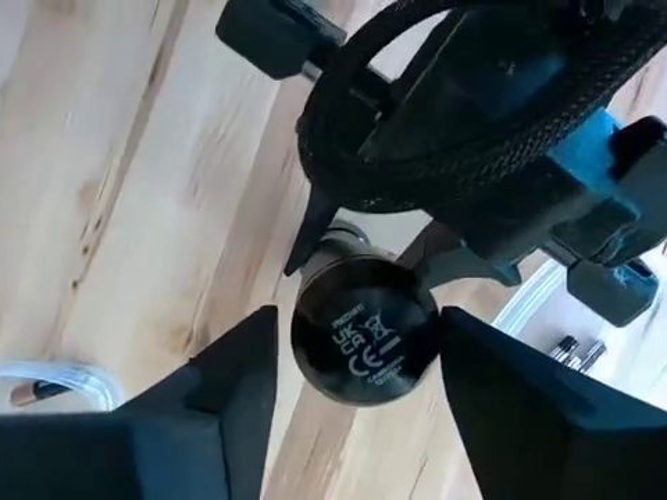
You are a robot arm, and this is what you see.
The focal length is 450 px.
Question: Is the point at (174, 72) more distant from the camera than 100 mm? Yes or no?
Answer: Yes.

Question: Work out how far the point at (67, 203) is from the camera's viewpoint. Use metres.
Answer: Roughly 0.312 m.

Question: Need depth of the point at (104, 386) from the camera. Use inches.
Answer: Roughly 12.2 in.

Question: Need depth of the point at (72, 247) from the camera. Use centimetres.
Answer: Roughly 31.2 cm.

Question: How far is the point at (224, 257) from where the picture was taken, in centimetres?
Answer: Roughly 31.8 cm.

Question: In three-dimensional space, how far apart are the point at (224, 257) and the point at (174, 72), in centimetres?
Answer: Roughly 13.7 cm.

